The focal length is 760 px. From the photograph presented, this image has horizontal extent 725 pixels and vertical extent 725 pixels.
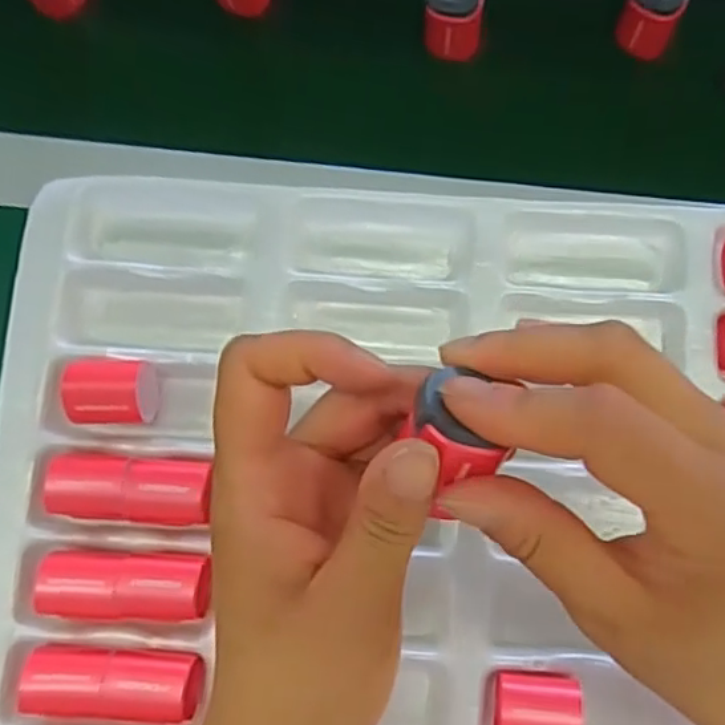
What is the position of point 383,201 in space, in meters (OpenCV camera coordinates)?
(0.012, -0.084, 0.397)

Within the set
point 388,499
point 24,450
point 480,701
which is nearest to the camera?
point 388,499

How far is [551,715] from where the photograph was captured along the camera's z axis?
322 millimetres

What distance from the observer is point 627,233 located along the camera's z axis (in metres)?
0.382

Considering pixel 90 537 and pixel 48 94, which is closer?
pixel 90 537

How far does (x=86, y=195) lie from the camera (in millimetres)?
399

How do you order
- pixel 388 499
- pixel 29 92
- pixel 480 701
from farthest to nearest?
pixel 29 92 → pixel 480 701 → pixel 388 499

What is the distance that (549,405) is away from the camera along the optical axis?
0.188 m

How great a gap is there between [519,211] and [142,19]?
1141 mm

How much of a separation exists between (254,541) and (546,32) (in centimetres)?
101.4

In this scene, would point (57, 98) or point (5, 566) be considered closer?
point (5, 566)

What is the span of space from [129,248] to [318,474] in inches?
8.90

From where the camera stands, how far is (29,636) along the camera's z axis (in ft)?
1.166

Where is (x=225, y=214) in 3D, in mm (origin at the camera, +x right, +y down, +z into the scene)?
(-71, -77, 405)

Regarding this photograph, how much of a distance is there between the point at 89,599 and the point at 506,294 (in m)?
0.239

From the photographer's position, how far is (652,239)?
0.381 meters

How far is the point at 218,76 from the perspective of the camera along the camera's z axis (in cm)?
138.0

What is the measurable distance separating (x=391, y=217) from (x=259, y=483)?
214 mm

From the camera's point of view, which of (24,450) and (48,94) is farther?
(48,94)

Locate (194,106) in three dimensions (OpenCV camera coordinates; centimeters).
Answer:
(-29.7, -45.8, 139.8)

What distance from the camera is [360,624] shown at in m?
0.207

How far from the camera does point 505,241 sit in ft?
1.267

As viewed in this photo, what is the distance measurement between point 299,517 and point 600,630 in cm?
9.3
